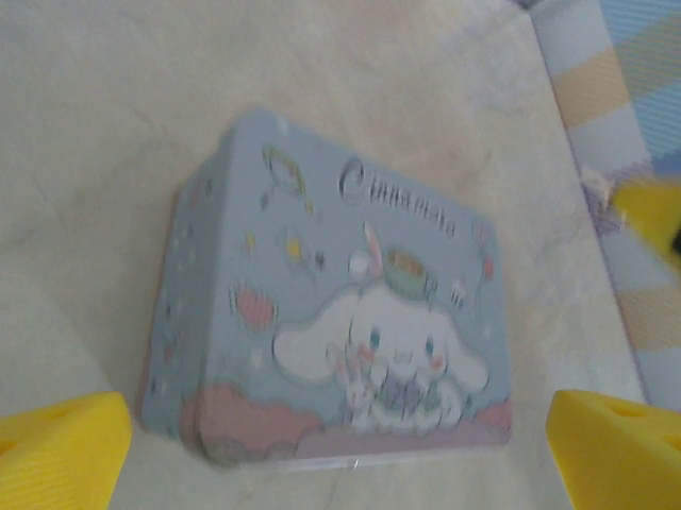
[INFO] the tin at (330, 308) distance to camera: 6.4 inches.
[INFO] lens-to-surface at (380, 322) distance: 7.0 inches.
[INFO] front-most of the surface at (246, 180), the surface at (667, 360): The surface at (246, 180).
[INFO] the surface at (172, 111) observed depth: 8.8 inches.
[INFO] depth of the surface at (213, 31): 9.9 inches.
